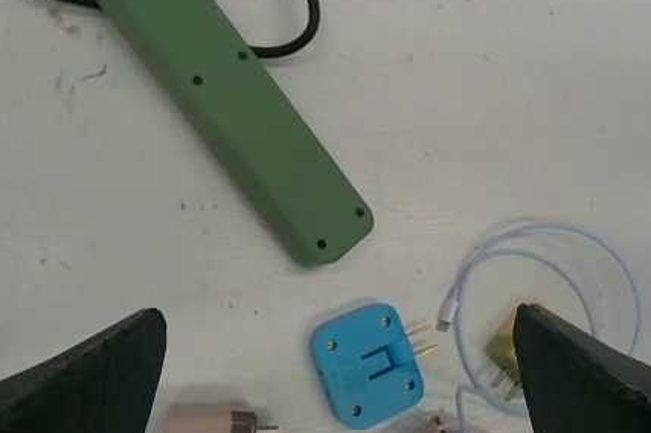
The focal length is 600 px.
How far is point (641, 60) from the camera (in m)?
0.469
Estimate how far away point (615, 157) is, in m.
0.444
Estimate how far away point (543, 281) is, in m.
0.407
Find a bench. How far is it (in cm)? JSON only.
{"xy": [639, 28], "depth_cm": 47.4}
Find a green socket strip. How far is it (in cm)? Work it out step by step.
Pixel: (205, 66)
Endpoints: (164, 91), (239, 35)
Apparent size = √((239 − 164)² + (91 − 35)²) = 94 px
Actual size ≈ 5.2 cm
Depth = focal length × actual size ÷ apparent size = 600 × 5.2 ÷ 94 = 33.2 cm
